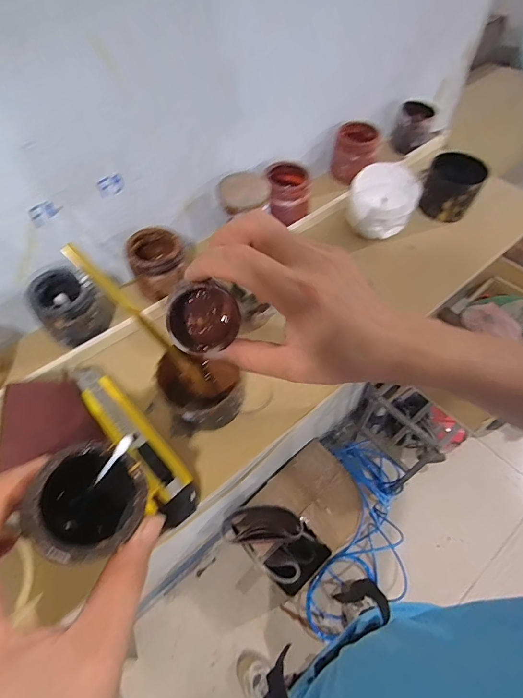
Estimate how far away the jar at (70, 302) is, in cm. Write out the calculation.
Edge pixels: (41, 273), (97, 336)
Real size across the view ≈ 7.7 cm
Apparent size = sqrt((97 - 41)^2 + (336 - 273)^2) = 84 px
Focal length ≈ 380 px
Distance from the camera = focal length * real size / apparent size = 380 * 7.7 / 84 = 34.8 cm
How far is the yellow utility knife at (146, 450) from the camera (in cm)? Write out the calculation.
Edge pixels: (90, 367), (183, 523)
Real size across the view ≈ 14.9 cm
Apparent size = sqrt((183 - 90)^2 + (523 - 367)^2) = 182 px
Distance from the camera = focal length * real size / apparent size = 380 * 14.9 / 182 = 31.1 cm
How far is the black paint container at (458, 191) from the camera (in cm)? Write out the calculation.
Edge pixels: (467, 154), (433, 220)
Real size across the view ≈ 8.9 cm
Apparent size = sqrt((467 - 433)^2 + (220 - 154)^2) = 74 px
Distance from the camera = focal length * real size / apparent size = 380 * 8.9 / 74 = 45.7 cm
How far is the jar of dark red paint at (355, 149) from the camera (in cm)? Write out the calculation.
Edge pixels: (349, 121), (349, 185)
Real size across the view ≈ 8.1 cm
Apparent size = 185 - 121 = 64 px
Distance from the camera = focal length * real size / apparent size = 380 * 8.1 / 64 = 48.1 cm
